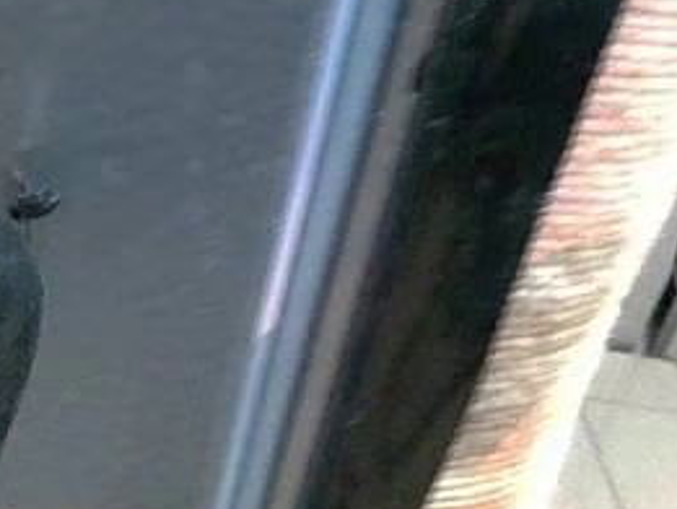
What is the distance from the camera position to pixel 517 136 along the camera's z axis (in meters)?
0.101

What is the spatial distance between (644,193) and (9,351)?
6.4 centimetres

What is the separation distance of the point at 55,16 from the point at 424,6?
0.035m

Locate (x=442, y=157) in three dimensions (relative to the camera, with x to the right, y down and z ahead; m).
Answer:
(0.010, -0.010, 0.104)

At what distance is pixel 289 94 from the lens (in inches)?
4.25

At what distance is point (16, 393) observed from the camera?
9.3 cm

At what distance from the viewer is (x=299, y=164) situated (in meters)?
0.113

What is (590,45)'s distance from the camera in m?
0.096

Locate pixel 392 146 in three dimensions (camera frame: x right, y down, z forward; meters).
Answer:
(0.005, -0.011, 0.106)

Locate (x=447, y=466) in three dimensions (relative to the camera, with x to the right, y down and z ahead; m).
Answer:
(0.012, 0.024, 0.123)

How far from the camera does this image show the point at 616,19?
9.6 centimetres

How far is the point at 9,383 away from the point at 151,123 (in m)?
0.031

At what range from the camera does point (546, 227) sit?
0.351 ft

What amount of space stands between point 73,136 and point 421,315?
0.134ft

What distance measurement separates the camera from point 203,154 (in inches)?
4.34

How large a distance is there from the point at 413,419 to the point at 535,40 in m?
0.046

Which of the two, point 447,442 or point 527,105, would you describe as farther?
point 447,442

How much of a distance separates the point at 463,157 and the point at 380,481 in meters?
0.042

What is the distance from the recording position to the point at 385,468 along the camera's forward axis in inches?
4.85
